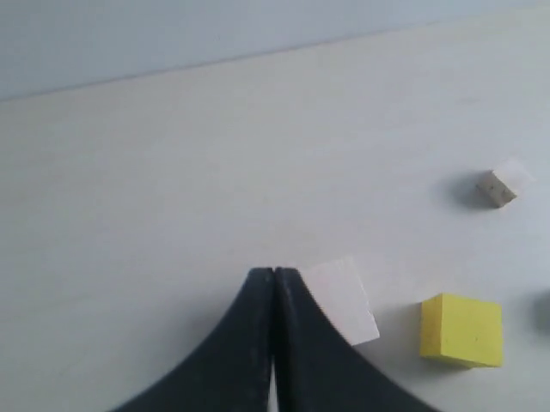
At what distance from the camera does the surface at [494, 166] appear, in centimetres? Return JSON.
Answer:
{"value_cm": 56.2}
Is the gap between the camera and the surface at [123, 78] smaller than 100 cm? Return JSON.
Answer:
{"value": true}
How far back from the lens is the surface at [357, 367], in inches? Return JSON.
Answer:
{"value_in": 2.8}
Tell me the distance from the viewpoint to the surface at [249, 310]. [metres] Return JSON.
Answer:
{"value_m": 0.091}
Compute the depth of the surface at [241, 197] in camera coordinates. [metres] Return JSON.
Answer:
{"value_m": 0.530}
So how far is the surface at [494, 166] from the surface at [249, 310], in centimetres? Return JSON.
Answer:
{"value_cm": 55.9}
